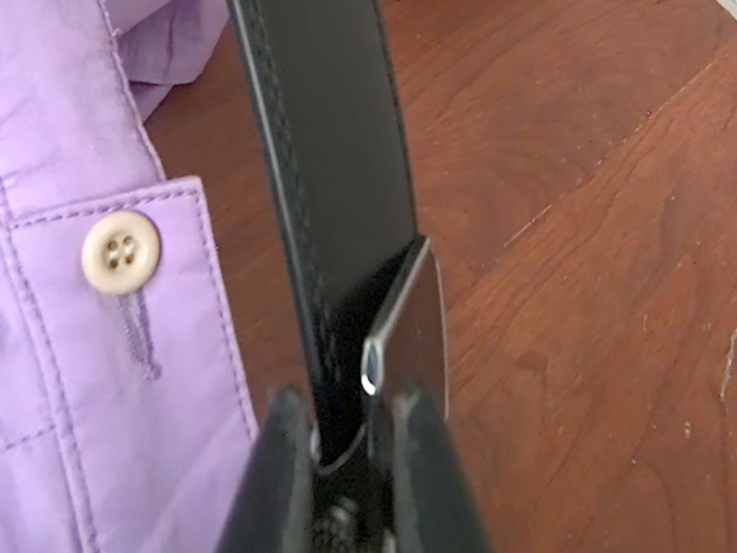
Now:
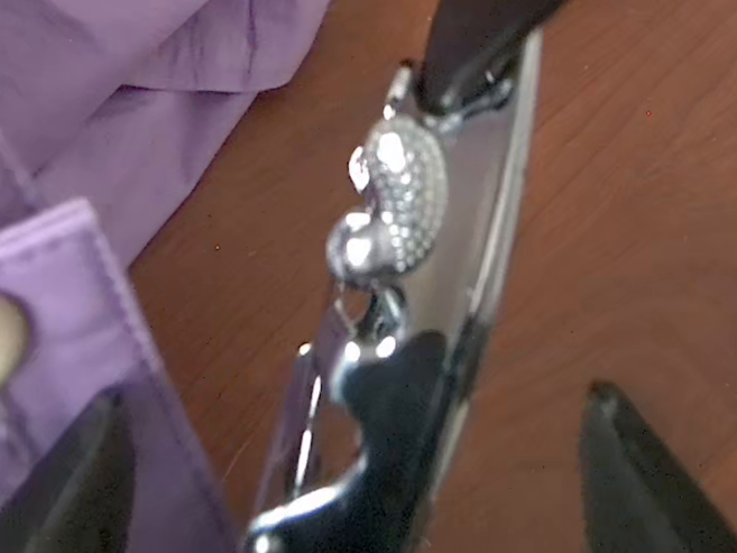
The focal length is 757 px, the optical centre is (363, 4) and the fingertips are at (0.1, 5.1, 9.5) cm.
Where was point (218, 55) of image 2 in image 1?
[146, 58]
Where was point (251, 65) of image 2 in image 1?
[169, 66]
